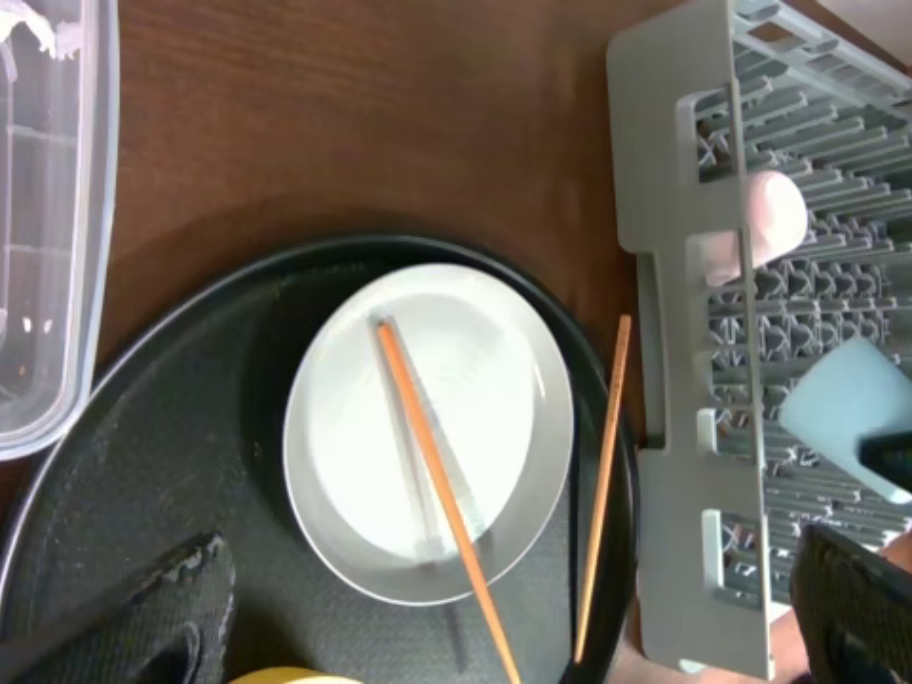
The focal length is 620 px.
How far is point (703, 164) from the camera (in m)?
0.424
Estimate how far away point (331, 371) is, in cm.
32.1
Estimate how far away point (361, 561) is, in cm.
32.3
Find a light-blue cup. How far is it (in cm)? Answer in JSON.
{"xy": [852, 401], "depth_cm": 36.0}
